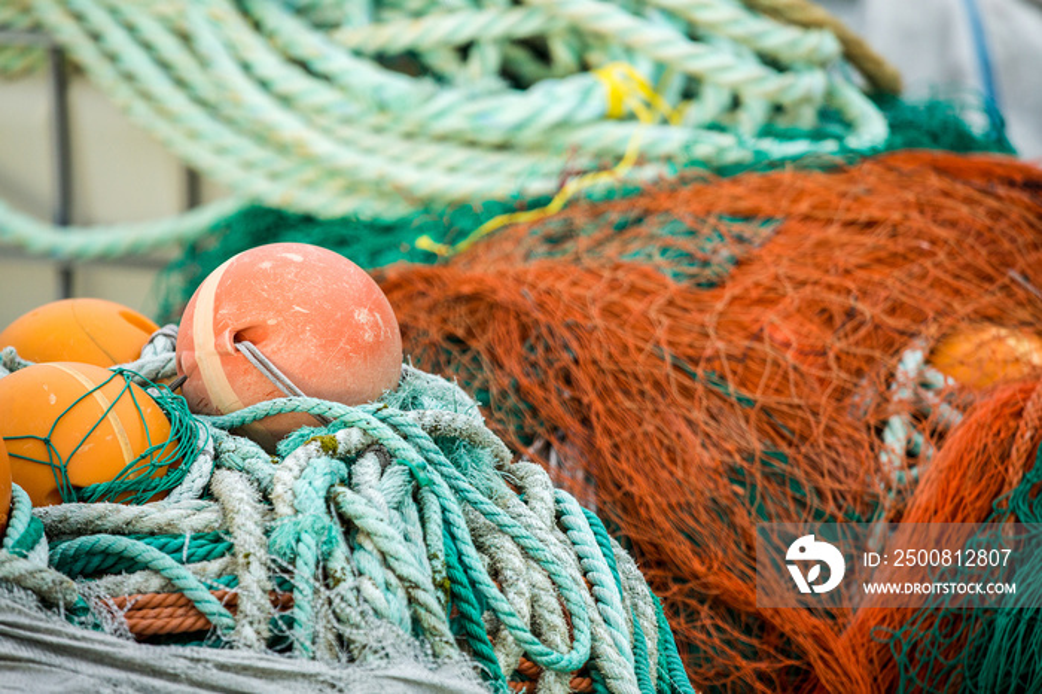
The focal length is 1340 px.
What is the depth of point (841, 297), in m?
1.535
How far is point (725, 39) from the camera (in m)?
2.121
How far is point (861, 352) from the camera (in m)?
1.445
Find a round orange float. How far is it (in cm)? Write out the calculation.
Pixel: (288, 332)
Opposite edges: (177, 347), (395, 320)
Span in the image = √((395 - 177)² + (347 - 320)²) = 220 px
Real span ≈ 18.1 cm
Distance = focal length · real span / span in the image = 1340 · 18.1 / 220 = 110.2 cm
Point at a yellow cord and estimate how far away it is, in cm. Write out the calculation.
Pixel: (618, 104)
Opposite edges: (442, 256), (657, 93)
Span in the image = √((657 - 442)² + (256 - 93)²) = 270 px
Real span ≈ 41.6 cm
Distance = focal length · real span / span in the image = 1340 · 41.6 / 270 = 206.5 cm
